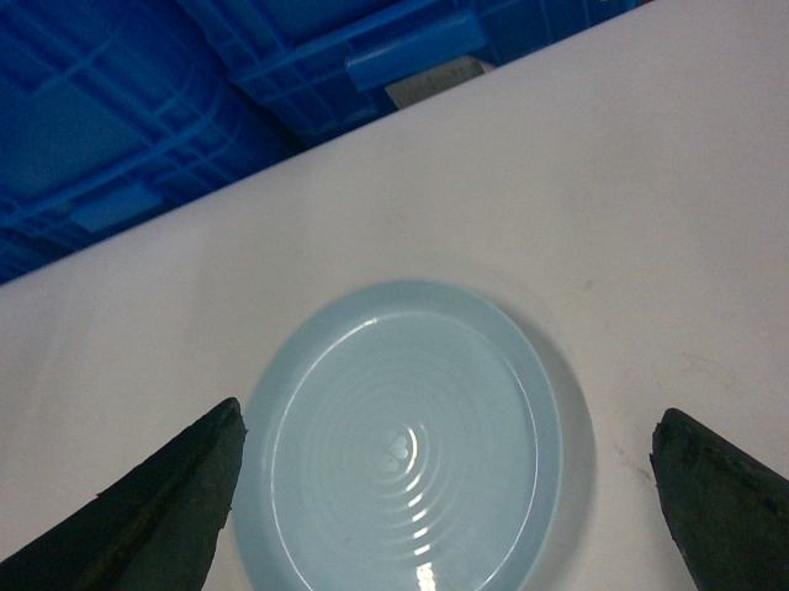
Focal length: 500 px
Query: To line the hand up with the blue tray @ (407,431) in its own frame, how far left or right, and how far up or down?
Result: Left 0.8cm, then down 11.4cm.
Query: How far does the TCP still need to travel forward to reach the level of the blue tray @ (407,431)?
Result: 11.3cm.
